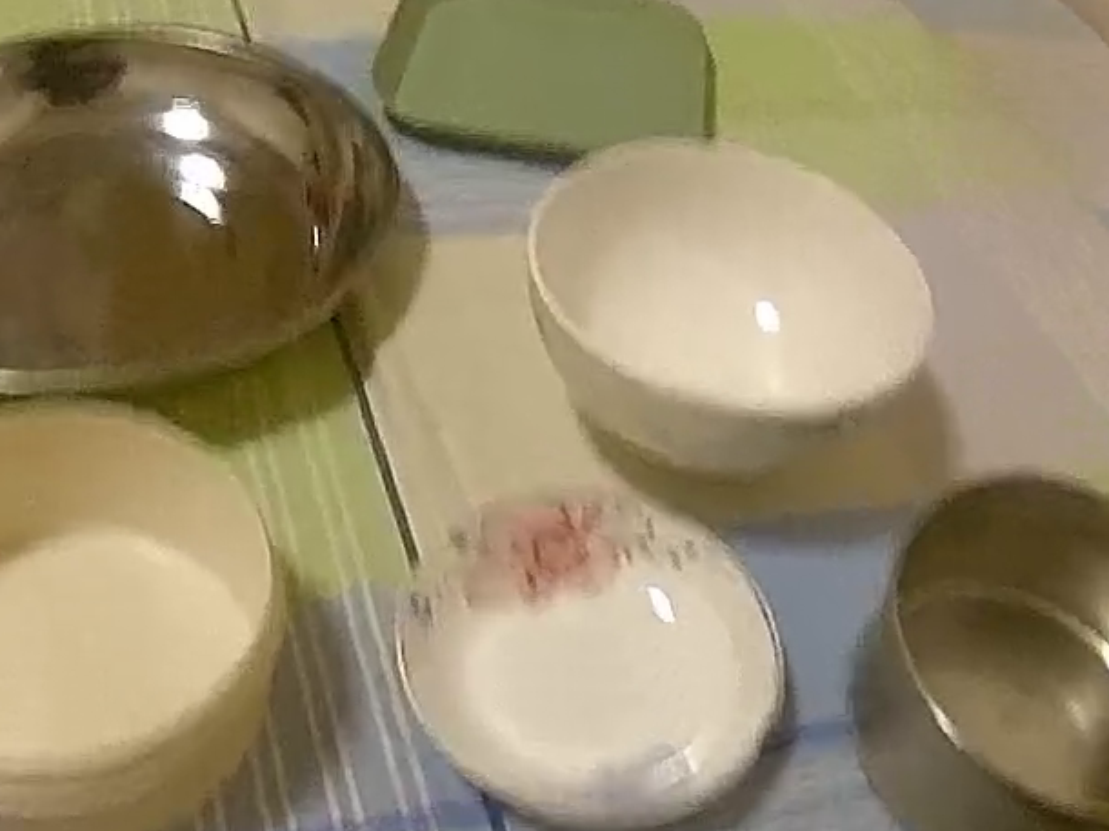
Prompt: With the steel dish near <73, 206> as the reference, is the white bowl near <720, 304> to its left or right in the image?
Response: right

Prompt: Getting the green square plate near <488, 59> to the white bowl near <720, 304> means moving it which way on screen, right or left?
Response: right

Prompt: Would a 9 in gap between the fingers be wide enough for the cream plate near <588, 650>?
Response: yes

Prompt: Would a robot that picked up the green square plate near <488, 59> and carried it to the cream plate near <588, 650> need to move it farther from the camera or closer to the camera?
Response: closer

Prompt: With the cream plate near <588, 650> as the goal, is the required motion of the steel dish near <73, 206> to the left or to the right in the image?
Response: right

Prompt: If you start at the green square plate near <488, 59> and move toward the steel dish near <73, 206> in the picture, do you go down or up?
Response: down

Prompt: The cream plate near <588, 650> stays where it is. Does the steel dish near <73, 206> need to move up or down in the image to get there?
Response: down

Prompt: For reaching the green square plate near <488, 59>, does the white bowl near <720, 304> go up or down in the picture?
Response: up

